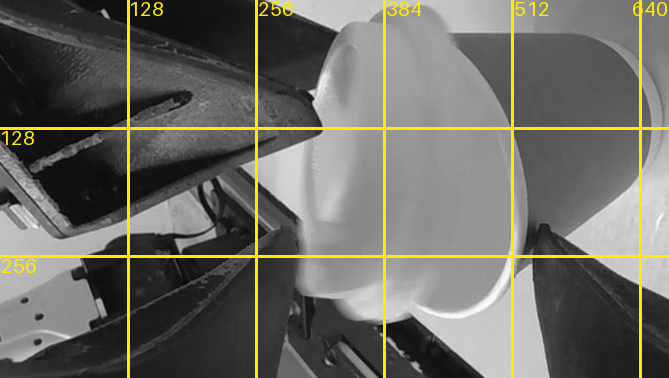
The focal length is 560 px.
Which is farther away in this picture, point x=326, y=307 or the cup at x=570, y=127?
point x=326, y=307
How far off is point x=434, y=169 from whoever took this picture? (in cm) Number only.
13.2
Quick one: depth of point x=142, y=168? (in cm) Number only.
17.6
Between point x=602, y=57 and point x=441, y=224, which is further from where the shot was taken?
point x=602, y=57
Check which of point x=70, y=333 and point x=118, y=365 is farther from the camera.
point x=70, y=333
